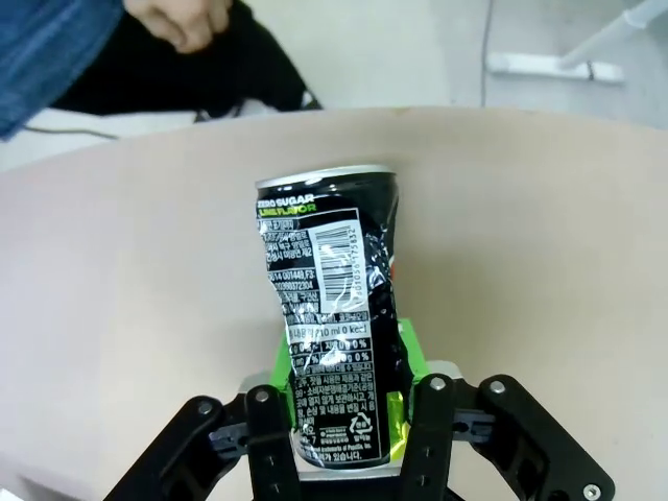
In this picture, how far from the camera is the black can located at 332,344 (centimetres)? Return JSON. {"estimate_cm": 11.3}
What distance is the surface at 212,432 from the camera at (centimetres)? Return JSON. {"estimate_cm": 9.3}
So how far away from us is the surface at 407,477 in this picture (centimetres)? Return JSON. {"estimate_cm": 7.2}
Give me the depth of the surface at 292,31. Answer in centimetres. Return JSON. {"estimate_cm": 84.7}
The surface at 461,66 is how far from the camera (centimetres)? Return JSON. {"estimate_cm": 81.6}
